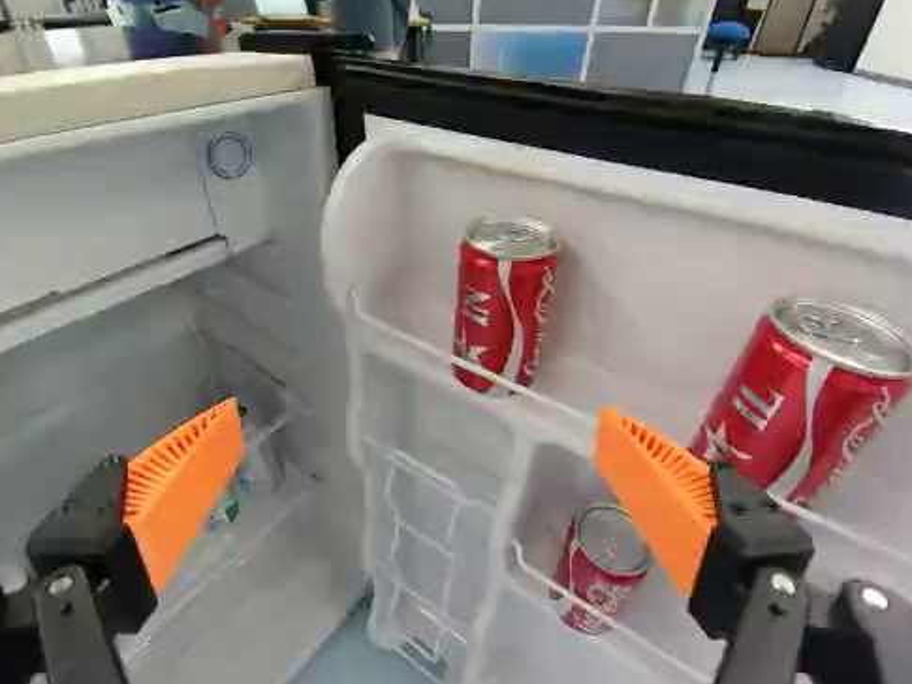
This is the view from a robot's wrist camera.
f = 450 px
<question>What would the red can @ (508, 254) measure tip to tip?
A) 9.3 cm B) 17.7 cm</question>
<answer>A</answer>
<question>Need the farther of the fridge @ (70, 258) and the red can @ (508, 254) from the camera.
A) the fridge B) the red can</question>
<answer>A</answer>
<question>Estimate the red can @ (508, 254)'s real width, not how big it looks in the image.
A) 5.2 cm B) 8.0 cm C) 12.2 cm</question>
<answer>A</answer>
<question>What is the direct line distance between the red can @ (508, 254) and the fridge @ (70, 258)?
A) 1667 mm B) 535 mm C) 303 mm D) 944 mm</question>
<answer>C</answer>
